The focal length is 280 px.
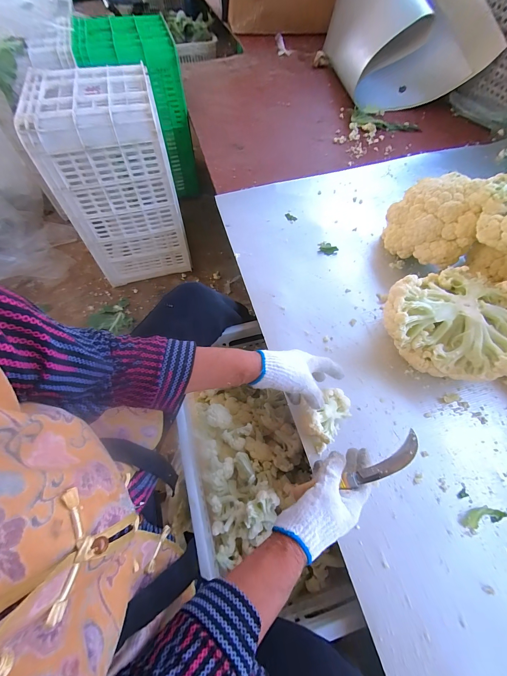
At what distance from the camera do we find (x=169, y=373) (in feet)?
1.142

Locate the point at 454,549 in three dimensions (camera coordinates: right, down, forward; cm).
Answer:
(28.4, 29.8, 39.7)

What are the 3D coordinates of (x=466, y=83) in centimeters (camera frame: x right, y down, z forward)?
(73.2, -87.6, 96.9)

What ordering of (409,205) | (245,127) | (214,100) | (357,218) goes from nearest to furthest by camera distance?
(409,205)
(357,218)
(245,127)
(214,100)

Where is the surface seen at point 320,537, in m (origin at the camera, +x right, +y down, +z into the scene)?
(0.073, 0.218, 0.307)

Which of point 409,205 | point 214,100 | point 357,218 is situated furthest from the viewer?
point 214,100

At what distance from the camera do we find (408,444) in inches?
12.93

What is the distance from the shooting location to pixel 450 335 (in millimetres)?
465

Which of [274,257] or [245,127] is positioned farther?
[245,127]

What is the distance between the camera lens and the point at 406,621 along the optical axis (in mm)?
365

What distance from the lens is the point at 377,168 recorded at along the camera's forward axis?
0.800 meters

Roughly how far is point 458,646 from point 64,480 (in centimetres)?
50.8

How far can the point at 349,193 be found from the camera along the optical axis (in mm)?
762

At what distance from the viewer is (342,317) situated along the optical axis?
57.7 cm

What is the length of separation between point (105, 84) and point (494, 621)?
1.242 meters

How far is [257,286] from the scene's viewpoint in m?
0.620

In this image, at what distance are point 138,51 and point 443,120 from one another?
1004mm

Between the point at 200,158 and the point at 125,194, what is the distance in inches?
30.21

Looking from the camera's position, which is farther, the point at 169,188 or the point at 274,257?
the point at 169,188

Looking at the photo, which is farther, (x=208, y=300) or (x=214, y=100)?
(x=214, y=100)

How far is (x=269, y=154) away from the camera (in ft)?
2.830

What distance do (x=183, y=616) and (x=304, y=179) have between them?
2.914 feet

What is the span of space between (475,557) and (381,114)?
122.3cm
